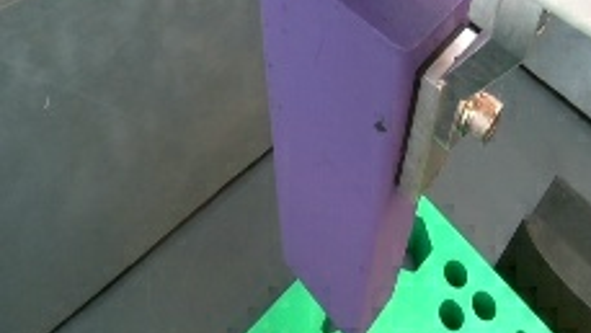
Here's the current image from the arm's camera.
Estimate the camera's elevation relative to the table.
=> The camera is at 371 millimetres.
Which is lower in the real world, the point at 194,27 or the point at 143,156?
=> It's the point at 143,156.
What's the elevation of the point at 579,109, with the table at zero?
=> It's 0 millimetres up.
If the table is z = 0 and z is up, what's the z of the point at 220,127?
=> Its height is 38 millimetres.
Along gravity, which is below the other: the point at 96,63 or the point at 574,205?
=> It's the point at 574,205.
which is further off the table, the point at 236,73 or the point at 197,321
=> It's the point at 236,73.
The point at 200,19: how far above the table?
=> Its height is 103 millimetres.
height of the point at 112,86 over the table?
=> Its height is 97 millimetres.
